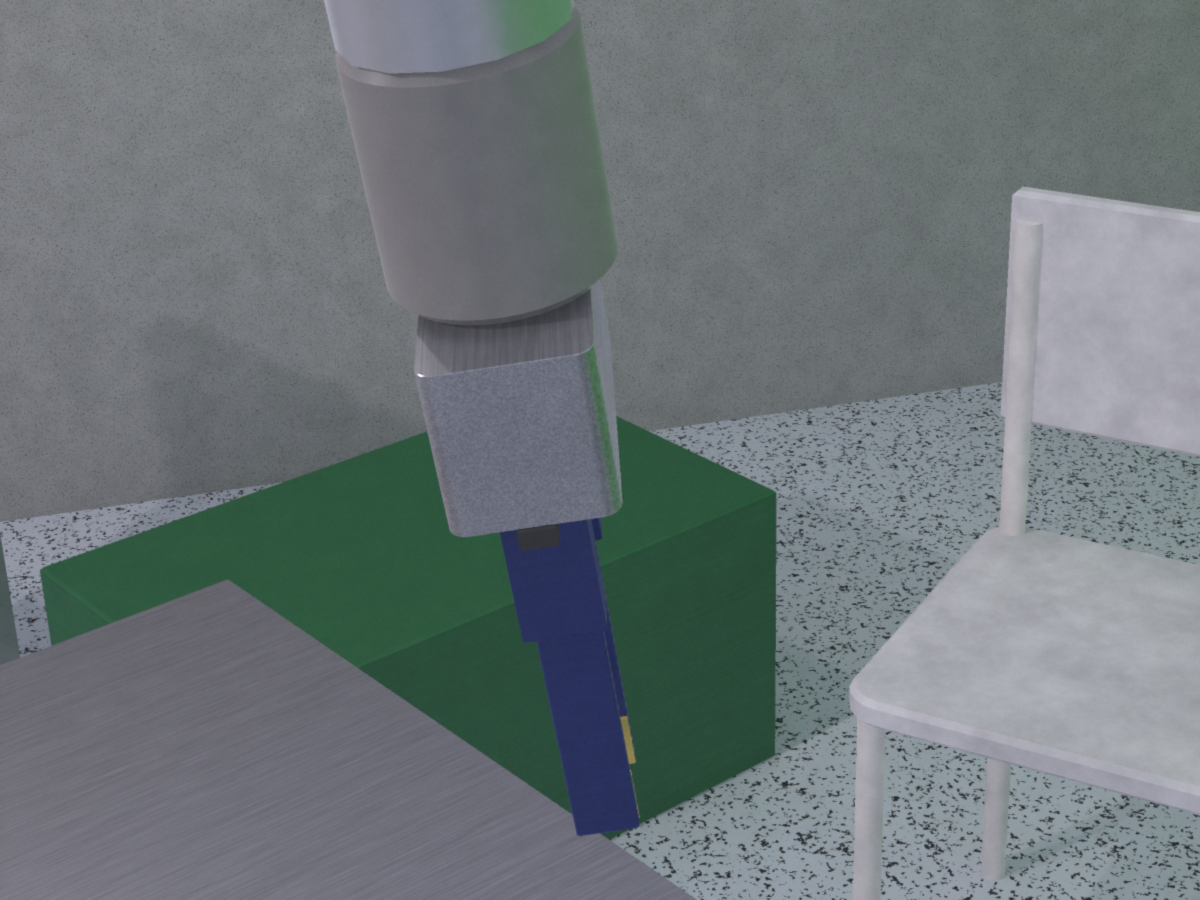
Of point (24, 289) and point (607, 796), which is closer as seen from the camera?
point (607, 796)

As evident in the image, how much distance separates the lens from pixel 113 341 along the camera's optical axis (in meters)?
3.514

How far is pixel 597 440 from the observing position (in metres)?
0.528

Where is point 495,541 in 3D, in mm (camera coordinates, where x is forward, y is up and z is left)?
(2644, -108, 123)

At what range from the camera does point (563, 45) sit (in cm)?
51.0

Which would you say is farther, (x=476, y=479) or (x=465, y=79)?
(x=476, y=479)

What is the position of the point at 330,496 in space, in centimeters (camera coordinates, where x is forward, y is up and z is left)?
(276.4, -5.7, 33.1)

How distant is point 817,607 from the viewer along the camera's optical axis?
3.264 metres

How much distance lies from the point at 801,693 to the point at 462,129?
8.520 ft

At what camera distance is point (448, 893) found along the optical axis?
1108 millimetres

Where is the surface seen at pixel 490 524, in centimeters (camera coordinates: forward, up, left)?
(53.9, -1.8, 2.6)

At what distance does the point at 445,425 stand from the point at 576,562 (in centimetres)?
6.2

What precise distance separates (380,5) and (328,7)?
0.023 m

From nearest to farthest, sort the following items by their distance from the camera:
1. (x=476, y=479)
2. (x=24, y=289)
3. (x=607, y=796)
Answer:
(x=476, y=479)
(x=607, y=796)
(x=24, y=289)

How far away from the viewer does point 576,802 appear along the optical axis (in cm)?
62.2

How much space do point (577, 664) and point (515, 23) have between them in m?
0.181

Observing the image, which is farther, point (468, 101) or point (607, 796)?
point (607, 796)

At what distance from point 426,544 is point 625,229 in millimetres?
1150

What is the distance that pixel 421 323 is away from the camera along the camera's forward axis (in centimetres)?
54.1

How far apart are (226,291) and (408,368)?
32.7 cm

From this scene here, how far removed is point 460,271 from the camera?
0.525m

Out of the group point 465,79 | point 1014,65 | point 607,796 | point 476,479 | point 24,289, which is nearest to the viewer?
point 465,79

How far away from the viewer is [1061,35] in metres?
3.724
